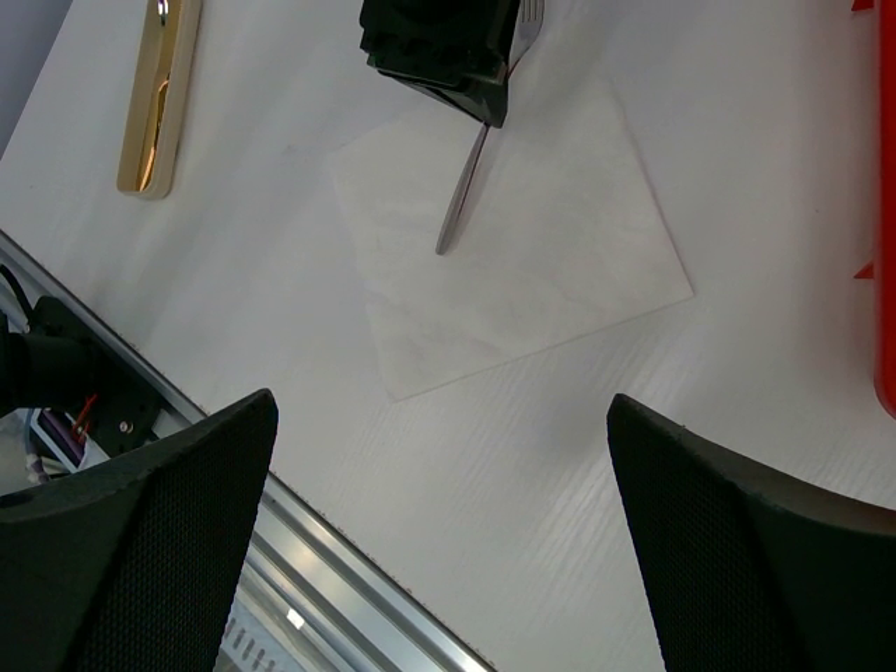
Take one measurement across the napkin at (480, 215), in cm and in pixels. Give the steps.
Actual span ≈ 19.7 cm
Opposite edges: (357, 261), (637, 159)
Span in pixels = √((637 - 357)² + (261 - 159)²) = 298 px
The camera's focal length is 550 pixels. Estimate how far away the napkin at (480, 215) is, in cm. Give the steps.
Depth = focal length · actual span / span in pixels = 550 · 19.7 / 298 = 36.4 cm
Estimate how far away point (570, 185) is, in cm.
33.8
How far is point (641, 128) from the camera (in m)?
0.33
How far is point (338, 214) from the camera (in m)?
0.41
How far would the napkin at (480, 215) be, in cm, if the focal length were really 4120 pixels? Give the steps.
Depth = focal length · actual span / span in pixels = 4120 · 19.7 / 298 = 272.4 cm
